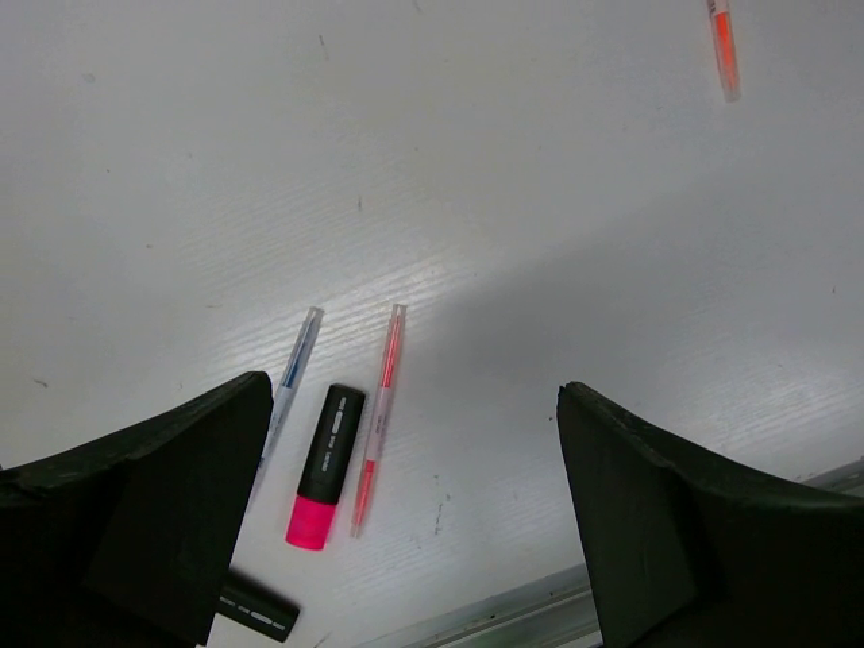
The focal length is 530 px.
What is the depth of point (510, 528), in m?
0.346
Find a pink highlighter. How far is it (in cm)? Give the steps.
Pixel: (321, 479)
Edges: (303, 547), (348, 388)
Apparent span = √((348 - 303)² + (547 - 388)²) = 165 px
Actual span ≈ 10.4 cm
Distance from the camera = focal length · actual span / apparent span = 530 · 10.4 / 165 = 33.4 cm
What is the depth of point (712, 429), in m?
0.341
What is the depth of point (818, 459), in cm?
34.1
